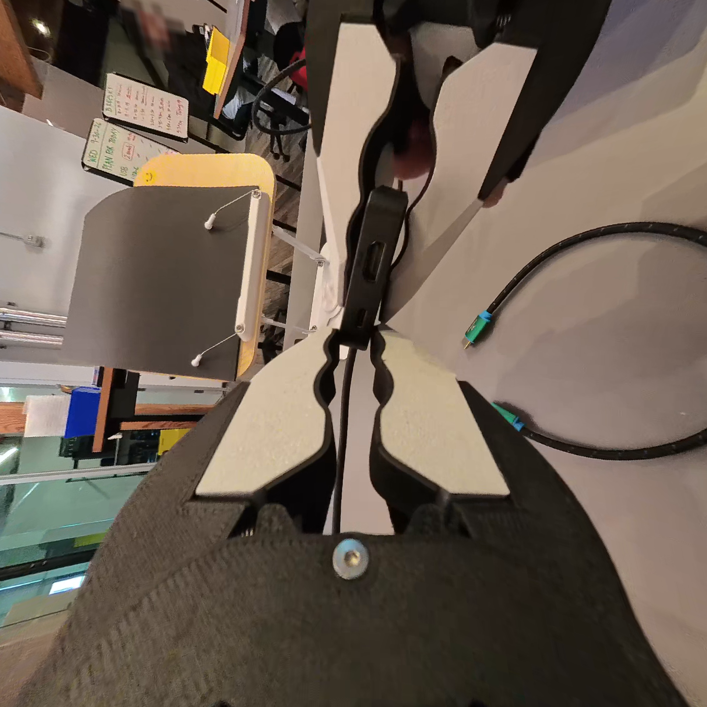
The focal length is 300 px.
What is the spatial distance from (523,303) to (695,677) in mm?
261

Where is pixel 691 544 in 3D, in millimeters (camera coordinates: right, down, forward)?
(205, 115, 180)

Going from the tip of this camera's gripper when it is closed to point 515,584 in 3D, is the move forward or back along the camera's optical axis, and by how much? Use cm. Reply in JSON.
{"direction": "back", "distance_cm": 9.7}

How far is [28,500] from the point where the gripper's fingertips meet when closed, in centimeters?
539.1

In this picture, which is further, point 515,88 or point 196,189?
point 196,189

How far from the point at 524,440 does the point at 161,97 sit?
2031mm

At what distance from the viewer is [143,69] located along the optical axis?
194.82 inches

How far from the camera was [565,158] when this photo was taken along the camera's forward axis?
261mm

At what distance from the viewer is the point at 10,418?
1928 mm

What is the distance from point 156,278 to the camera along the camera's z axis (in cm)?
45.5

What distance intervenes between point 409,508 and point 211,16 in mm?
4509

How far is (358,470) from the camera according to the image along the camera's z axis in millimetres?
444

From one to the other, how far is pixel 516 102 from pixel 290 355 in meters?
0.11

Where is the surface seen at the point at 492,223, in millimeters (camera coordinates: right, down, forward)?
(146, -137, 312)

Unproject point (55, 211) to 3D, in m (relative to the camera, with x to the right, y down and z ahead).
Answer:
(-3.421, -1.629, 3.404)

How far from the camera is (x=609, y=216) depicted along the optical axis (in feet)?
0.76

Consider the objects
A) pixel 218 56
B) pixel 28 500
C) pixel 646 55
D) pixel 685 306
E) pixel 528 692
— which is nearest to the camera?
pixel 528 692

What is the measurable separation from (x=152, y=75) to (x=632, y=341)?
7.51 m

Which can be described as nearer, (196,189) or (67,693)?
(67,693)

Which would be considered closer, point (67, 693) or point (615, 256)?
point (67, 693)

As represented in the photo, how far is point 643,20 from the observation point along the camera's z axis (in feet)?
0.74

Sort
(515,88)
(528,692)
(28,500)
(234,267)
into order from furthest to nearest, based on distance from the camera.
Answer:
(28,500) > (234,267) > (515,88) > (528,692)

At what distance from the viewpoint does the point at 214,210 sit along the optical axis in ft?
1.45

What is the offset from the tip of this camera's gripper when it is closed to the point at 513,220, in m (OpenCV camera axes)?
(0.158, -0.121, 0.151)

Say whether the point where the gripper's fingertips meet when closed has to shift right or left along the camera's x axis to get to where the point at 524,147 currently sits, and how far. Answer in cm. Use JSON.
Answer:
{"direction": "right", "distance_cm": 5.6}

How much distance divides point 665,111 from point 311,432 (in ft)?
1.08

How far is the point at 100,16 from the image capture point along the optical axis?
499.8 centimetres
